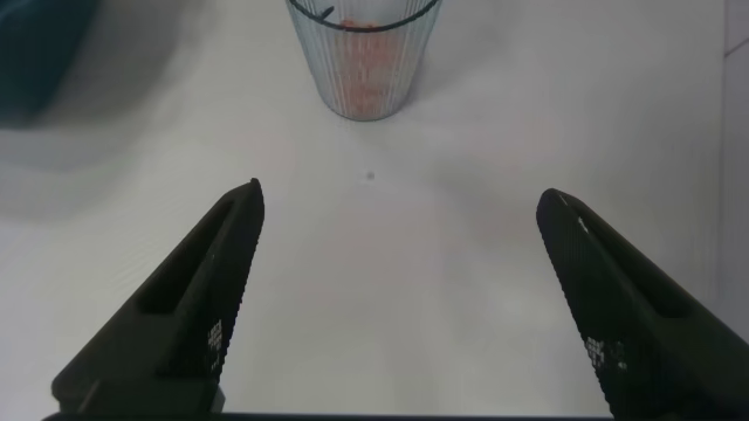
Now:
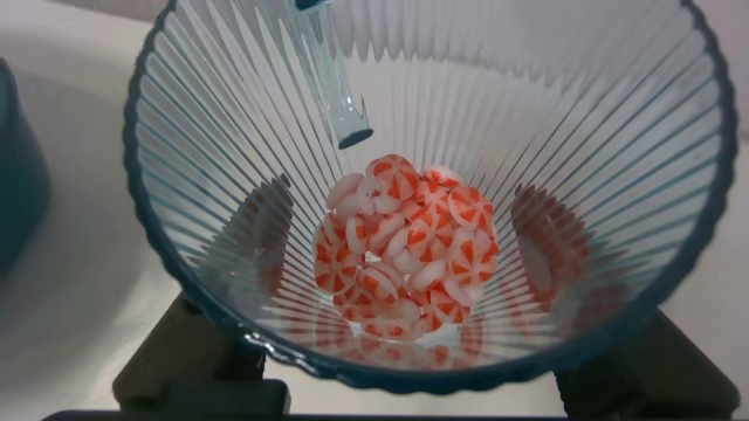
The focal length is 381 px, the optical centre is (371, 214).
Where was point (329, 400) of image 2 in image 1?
[322, 118]
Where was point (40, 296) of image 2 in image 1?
[107, 58]
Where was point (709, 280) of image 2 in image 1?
[648, 30]
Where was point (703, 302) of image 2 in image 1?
[639, 47]
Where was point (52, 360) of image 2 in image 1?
[123, 98]
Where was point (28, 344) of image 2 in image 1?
[106, 88]
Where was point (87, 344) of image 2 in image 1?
[145, 88]
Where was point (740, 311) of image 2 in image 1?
[671, 53]
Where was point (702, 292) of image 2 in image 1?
[640, 40]
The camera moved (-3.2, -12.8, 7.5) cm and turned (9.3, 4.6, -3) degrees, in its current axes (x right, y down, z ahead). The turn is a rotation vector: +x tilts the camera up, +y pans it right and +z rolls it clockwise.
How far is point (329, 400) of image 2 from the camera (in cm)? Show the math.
In image 1: (322, 118)
Lens distortion: small
Corrected for the turn = (322, 118) rotated by (-9.3, -4.6, 3) degrees = (296, 178)
Disparity in y = 178 - 400 = -222 px
Pixels from centre = 178 - 214 = -36 px
Depth = (focal length · move down - pixels from centre · move ahead) / disparity = (381 · (-12.8) - (-36) · 7.5) / (-222) = (-4876.8 - (-270)) / (-222) = -4606.8 / (-222) = 20.8 cm
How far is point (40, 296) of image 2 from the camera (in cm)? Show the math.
In image 1: (107, 58)
Lens distortion: small
Corrected for the turn = (107, 58) rotated by (-9.3, -4.6, 3) degrees = (83, 105)
Disparity in y = 105 - 296 = -191 px
Pixels from centre = 105 - 214 = -109 px
Depth = (focal length · move down - pixels from centre · move ahead) / disparity = (381 · (-12.8) - (-109) · 7.5) / (-191) = (-4876.8 - (-817.5)) / (-191) = -4059.3 / (-191) = 21.3 cm
